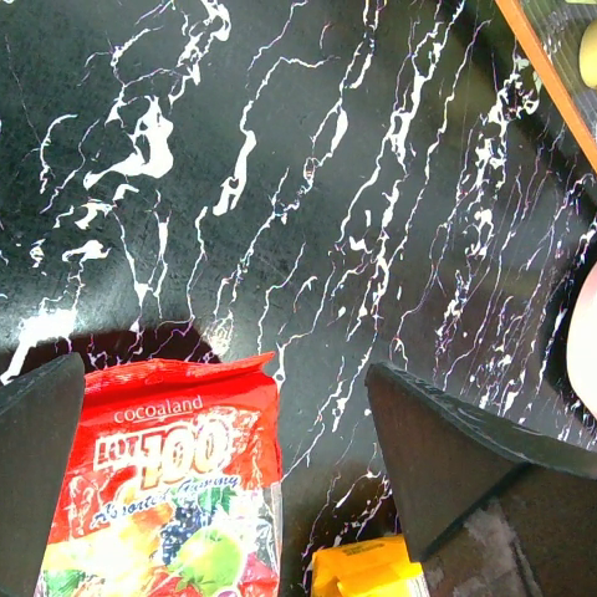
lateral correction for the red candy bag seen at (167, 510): Left
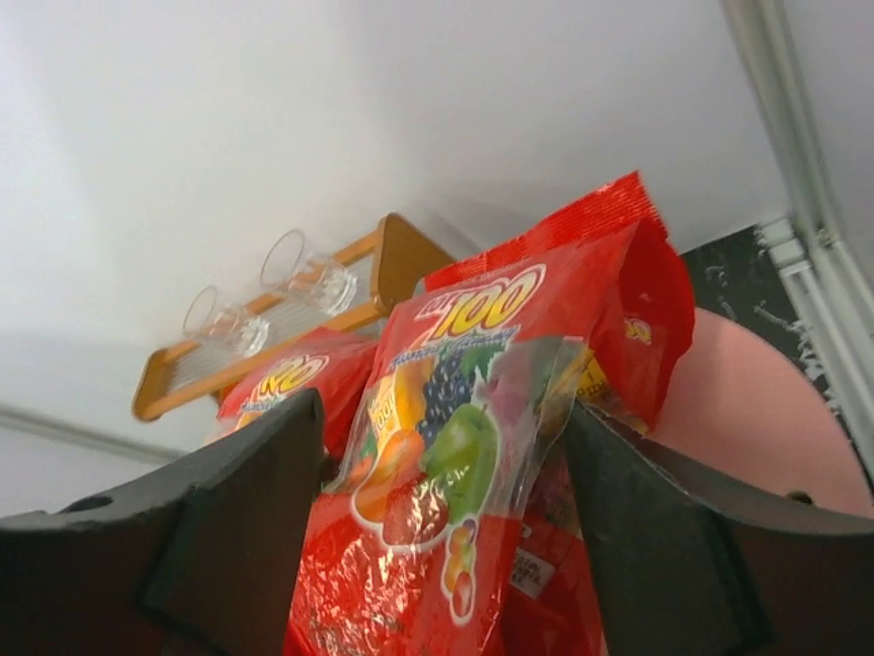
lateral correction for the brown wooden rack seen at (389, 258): Left
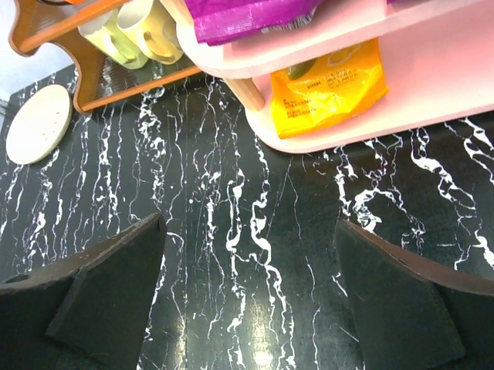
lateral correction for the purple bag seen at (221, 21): Left
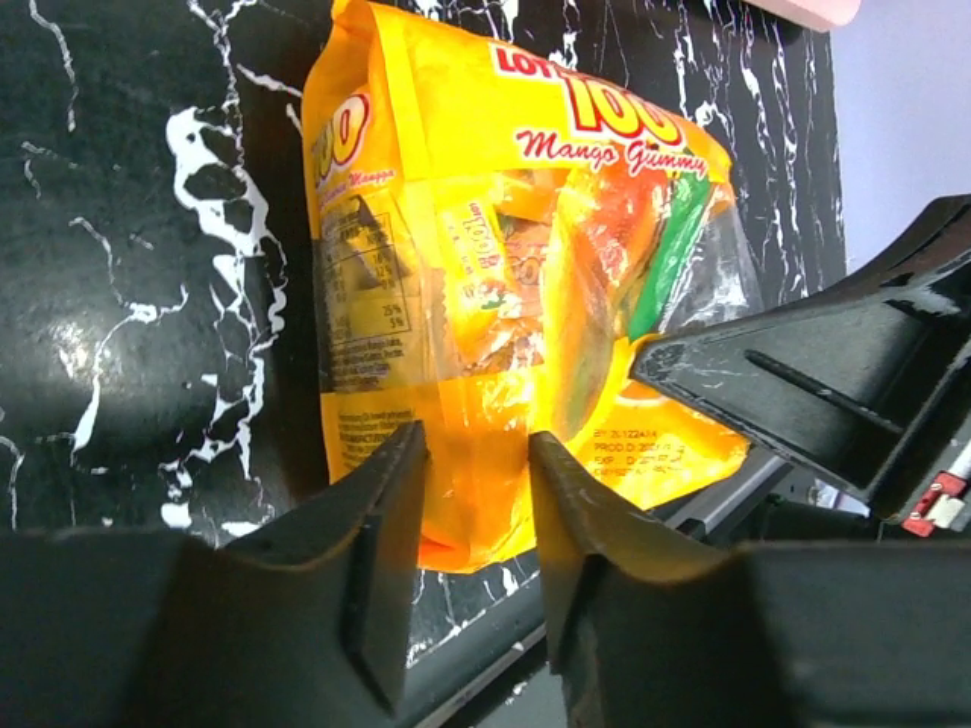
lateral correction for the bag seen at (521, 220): Right
